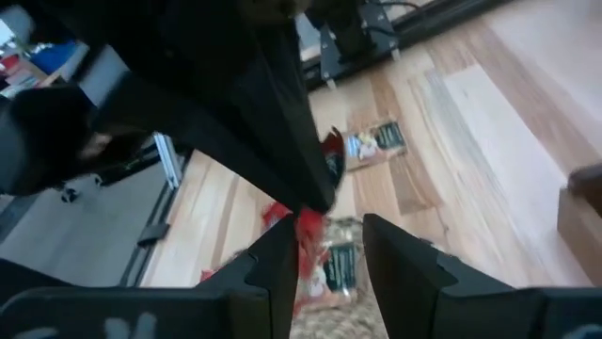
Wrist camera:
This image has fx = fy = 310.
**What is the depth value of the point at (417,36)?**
Approximately 0.457 m.

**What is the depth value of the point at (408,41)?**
Approximately 0.462 m.

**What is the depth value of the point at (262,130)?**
Approximately 0.099 m.

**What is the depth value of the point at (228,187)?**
Approximately 0.466 m.

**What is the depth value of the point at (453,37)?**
Approximately 0.429 m.

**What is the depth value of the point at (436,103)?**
Approximately 0.362 m.

